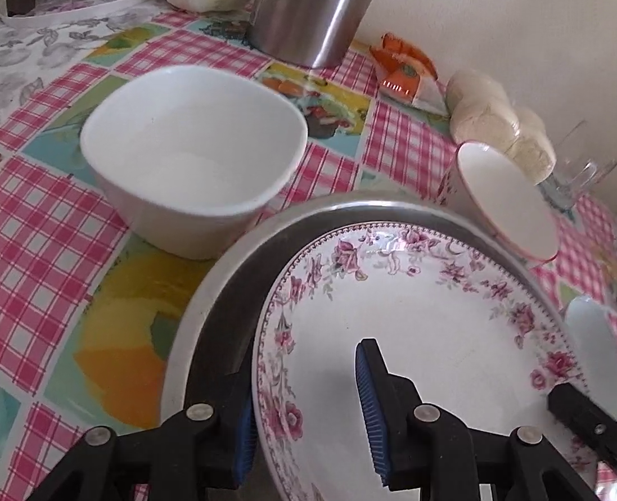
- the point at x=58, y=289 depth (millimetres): 149
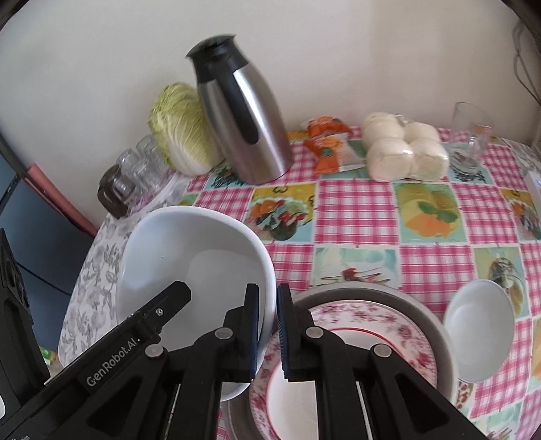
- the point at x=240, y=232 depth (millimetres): 113
